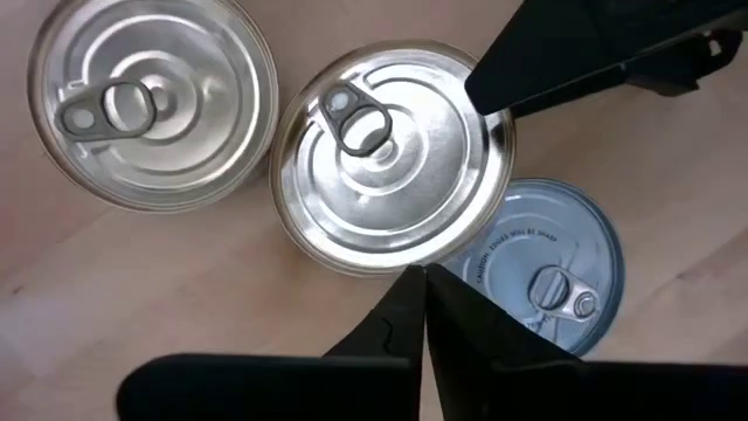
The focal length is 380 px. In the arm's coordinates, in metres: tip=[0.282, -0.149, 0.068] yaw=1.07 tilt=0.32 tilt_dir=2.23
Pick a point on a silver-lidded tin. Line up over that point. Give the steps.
Silver-lidded tin: pixel (541, 263)
Going straight down, the gripper lands at: (378, 245)
Gap right in the image ≈ 0.072 m
Gap up in the image ≈ -0.006 m
Image right, in the arm's axes = (cos(yaw), sin(yaw)) = (cos(1.07), sin(1.07)) = (0.480, 0.877)
Image up, in the arm's axes = (-sin(yaw), cos(yaw)) = (-0.877, 0.480)
Move = gap right × image right + gap up × image up = 0.072 × (0.480, 0.877) + (-0.006) × (-0.877, 0.480) = (0.040, 0.060) m
Target = tip + move = (0.282, -0.149) + (0.040, 0.060) = (0.322, -0.089) m
Distance to move = √(0.040² + 0.060²) = 0.072 m
Lined up already (within 0.02 m)? 0.072 ≥ 0.02, so no
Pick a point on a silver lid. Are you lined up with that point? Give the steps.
Silver lid: pixel (154, 80)
Going straight down, the gripper lands at: (378, 245)
Gap right in the image ≈ -0.085 m
Gap up in the image ≈ 0.066 m
Image right, in the arm's axes = (cos(yaw), sin(yaw)) = (cos(1.07), sin(1.07)) = (0.480, 0.877)
Image up, in the arm's axes = (-sin(yaw), cos(yaw)) = (-0.877, 0.480)
Move = gap right × image right + gap up × image up = -0.085 × (0.480, 0.877) + 0.066 × (-0.877, 0.480) = (-0.099, -0.043) m
Target = tip + move = (0.282, -0.149) + (-0.099, -0.043) = (0.183, -0.192) m
Distance to move = √((-0.099)² + (-0.043)²) = 0.108 m
Lined up (within 0.02 m)? 0.108 ≥ 0.02, so no
